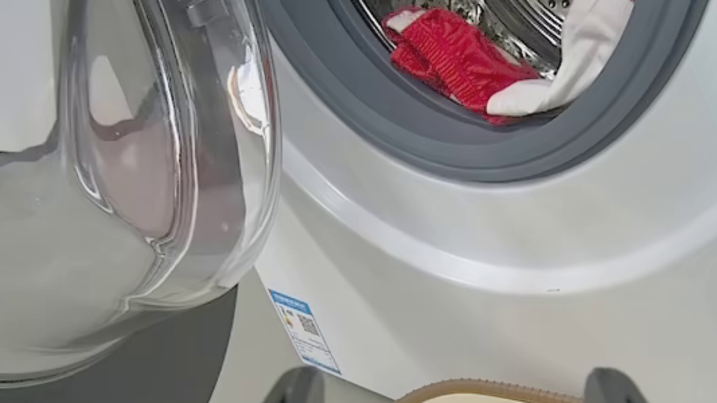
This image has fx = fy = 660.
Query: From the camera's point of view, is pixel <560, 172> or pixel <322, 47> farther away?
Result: pixel <322, 47>
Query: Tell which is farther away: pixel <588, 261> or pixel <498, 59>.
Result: pixel <498, 59>
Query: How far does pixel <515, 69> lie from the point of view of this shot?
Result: about 0.539 m
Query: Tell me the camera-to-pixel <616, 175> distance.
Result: about 0.393 m
